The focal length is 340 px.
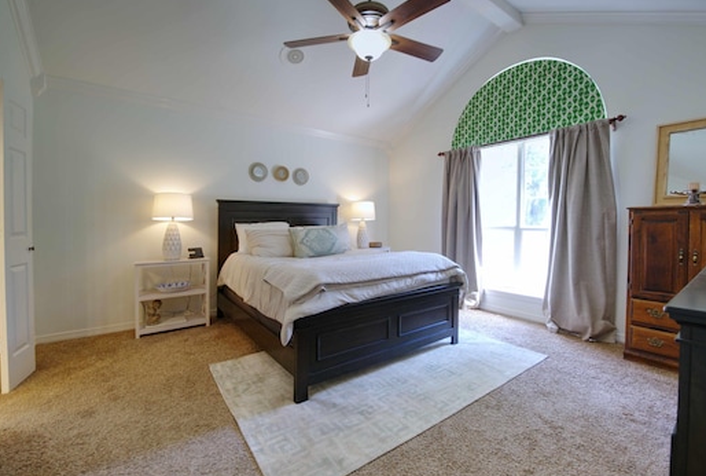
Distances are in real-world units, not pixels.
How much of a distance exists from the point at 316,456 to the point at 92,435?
128cm

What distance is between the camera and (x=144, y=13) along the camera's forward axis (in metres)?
3.09

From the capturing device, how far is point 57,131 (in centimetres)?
351

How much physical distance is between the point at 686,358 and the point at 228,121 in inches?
182

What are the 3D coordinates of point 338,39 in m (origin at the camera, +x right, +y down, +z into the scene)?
(-0.09, -1.47, 2.54)

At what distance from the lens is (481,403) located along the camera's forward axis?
7.12 ft

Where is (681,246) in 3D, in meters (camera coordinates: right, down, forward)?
(2.60, 0.07, 2.46)

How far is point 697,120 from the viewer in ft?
8.63

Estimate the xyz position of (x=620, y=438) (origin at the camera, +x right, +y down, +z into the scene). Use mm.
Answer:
(1492, 1112, 1767)

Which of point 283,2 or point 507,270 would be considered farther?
point 507,270

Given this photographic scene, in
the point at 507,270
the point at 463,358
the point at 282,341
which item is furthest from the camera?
the point at 507,270

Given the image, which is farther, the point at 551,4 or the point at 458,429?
the point at 551,4

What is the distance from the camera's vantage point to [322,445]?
6.02ft

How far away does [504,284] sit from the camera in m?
4.29

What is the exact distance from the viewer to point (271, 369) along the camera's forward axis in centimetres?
278

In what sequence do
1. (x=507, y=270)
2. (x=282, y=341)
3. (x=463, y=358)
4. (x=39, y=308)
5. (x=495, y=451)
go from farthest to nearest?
(x=507, y=270)
(x=39, y=308)
(x=463, y=358)
(x=282, y=341)
(x=495, y=451)

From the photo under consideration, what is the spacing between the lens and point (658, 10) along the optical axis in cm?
275

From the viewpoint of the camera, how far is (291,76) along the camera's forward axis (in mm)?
4011

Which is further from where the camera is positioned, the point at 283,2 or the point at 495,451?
the point at 283,2

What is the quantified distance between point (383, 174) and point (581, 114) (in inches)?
119

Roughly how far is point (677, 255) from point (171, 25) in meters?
4.73

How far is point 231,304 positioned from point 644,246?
3.93 meters

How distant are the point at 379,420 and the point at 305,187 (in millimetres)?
3533
